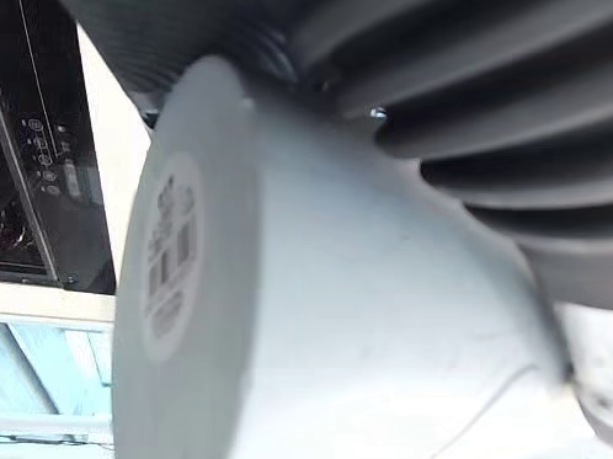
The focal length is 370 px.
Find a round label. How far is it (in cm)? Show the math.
Location: (174, 230)
Edges: (162, 362), (184, 153)
Size in pixels = sqrt((184 - 162)**2 + (362 - 153)**2) = 210 px
True size ~ 4.1 cm
Distance from the camera = focal length * true size / size in pixels = 370 * 4.1 / 210 = 7.2 cm
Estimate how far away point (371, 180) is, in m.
0.066
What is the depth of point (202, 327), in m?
0.063
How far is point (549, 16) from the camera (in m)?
0.049
